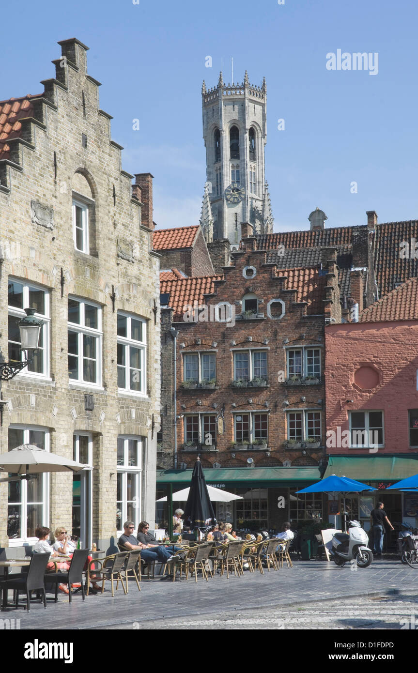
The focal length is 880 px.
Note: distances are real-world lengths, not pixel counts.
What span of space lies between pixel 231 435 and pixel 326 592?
1902 cm

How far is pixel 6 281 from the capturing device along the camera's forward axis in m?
17.1

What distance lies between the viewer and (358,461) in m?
32.2

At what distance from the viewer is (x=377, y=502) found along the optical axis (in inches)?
1270

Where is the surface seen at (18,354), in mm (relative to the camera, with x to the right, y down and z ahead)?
(-3731, 356, 17328)

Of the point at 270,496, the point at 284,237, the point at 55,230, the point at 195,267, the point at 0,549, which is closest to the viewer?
the point at 0,549

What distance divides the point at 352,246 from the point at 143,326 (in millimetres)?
25921

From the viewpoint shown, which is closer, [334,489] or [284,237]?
[334,489]

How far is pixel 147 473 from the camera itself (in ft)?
73.4

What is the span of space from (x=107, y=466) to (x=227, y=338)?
49.9ft

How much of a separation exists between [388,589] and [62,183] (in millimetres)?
10805

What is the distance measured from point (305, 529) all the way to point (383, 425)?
5.47 meters

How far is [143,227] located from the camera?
75.6ft

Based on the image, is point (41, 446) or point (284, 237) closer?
point (41, 446)

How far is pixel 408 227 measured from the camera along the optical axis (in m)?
51.0

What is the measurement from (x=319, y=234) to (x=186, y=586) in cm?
4006

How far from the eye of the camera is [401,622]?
1109cm

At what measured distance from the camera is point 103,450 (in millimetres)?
20359

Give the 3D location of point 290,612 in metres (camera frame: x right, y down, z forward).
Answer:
(1.15, 3.89, 12.44)

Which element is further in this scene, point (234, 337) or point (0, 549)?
point (234, 337)

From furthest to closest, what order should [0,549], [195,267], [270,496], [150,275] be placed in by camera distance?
[195,267]
[270,496]
[150,275]
[0,549]

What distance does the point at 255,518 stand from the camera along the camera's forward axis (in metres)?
33.9

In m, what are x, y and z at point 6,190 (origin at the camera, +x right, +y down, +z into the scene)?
(-3.99, -2.87, 17.39)
